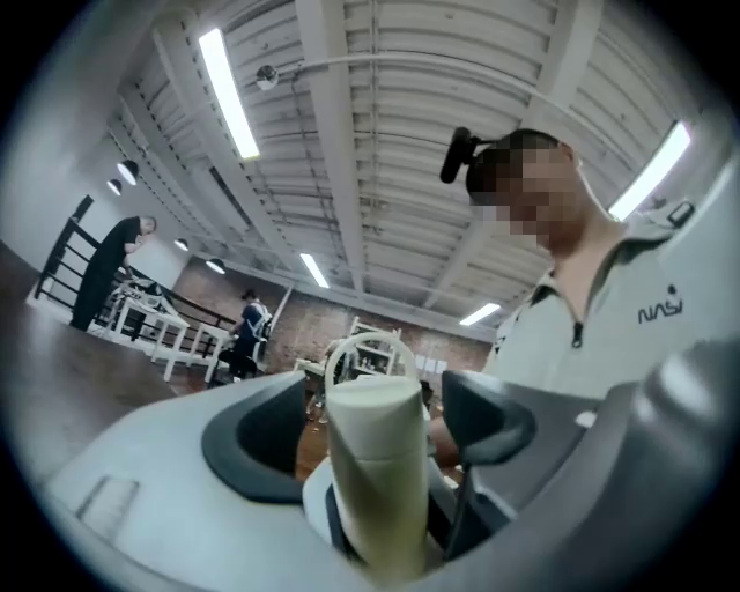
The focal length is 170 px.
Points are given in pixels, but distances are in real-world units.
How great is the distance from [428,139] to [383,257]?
205.9 cm

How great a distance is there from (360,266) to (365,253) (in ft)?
0.877

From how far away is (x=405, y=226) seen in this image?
2.303 meters

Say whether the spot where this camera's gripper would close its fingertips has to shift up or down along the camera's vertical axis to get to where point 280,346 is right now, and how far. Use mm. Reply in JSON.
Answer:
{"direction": "down", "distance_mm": 1320}

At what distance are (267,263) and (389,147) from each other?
4404 mm

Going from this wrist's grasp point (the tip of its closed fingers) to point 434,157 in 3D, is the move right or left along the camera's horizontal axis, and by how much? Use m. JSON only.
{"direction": "right", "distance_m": 0.584}

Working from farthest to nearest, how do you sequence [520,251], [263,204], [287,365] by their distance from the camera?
[287,365] → [263,204] → [520,251]

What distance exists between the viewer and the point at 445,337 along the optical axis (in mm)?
4114

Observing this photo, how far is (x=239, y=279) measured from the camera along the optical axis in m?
4.546

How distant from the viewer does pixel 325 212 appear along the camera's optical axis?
247.4 centimetres

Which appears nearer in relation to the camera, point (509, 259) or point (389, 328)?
point (509, 259)

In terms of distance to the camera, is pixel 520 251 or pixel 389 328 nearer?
pixel 520 251

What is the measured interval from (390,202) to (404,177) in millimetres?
405

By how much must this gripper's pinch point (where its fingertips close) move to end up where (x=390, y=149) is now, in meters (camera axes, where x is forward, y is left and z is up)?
(1.308, -0.171, 1.450)

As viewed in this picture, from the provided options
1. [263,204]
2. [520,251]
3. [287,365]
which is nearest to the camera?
[520,251]

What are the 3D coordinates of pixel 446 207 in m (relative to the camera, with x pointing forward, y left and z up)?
(1.826, -0.876, 0.992)

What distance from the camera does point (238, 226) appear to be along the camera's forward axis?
2906mm

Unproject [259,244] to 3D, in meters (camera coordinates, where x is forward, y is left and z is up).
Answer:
(3.738, 2.739, 1.164)

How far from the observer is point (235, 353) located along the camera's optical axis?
1556 mm

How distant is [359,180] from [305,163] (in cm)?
70.2

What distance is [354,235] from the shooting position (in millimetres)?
2471

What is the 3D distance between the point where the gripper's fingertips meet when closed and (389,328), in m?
4.213

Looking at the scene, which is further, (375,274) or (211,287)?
(211,287)

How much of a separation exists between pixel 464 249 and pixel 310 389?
4.074 meters

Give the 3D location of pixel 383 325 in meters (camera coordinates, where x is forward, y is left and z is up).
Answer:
(4.247, -0.282, -0.828)

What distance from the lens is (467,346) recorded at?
402.8cm

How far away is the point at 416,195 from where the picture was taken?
1816 millimetres
